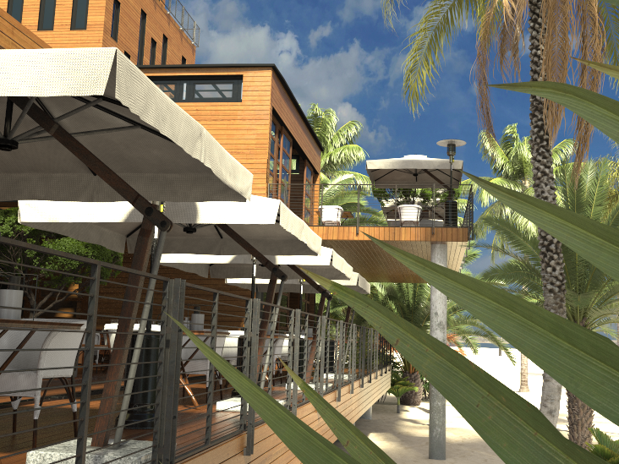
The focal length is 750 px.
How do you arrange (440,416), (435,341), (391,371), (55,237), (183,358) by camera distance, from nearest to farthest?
(435,341) < (183,358) < (55,237) < (440,416) < (391,371)

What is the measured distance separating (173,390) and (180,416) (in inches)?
114

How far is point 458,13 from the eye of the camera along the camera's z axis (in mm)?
15989

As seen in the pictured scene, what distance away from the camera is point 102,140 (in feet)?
17.3

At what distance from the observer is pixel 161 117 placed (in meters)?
3.68

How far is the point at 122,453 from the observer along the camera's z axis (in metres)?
3.93

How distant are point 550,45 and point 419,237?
5652 millimetres

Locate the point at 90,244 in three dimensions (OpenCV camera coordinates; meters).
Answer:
(-3.36, 0.19, 11.79)

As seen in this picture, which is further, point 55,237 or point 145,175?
point 55,237

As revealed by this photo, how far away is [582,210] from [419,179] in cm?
649

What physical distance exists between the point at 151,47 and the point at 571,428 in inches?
973

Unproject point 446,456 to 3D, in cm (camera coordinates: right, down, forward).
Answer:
(310, 511, 1693)

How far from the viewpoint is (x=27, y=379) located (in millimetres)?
4694

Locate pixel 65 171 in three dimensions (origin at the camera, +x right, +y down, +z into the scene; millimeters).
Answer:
(-1815, -455, 5701)

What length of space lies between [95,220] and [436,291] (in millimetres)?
11443

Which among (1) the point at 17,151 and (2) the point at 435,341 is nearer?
(2) the point at 435,341

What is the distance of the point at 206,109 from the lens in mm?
17871

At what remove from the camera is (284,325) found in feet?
66.1

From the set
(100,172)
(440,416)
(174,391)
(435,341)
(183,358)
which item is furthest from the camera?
(440,416)

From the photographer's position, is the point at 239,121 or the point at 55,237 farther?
the point at 239,121

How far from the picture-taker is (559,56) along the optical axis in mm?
12553

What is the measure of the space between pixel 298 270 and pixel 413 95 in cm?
706

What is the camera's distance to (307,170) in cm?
2337
